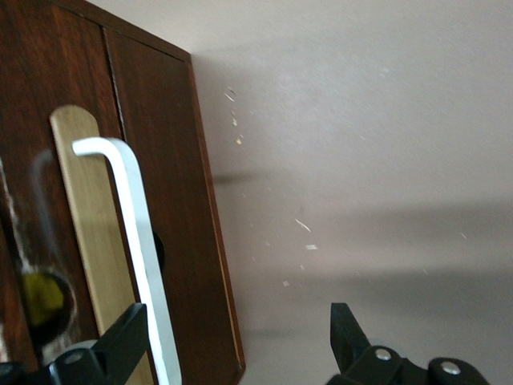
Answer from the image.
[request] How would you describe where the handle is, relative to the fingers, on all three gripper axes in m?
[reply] 0.062 meters to the left, 0.082 meters up, 0.006 meters forward.
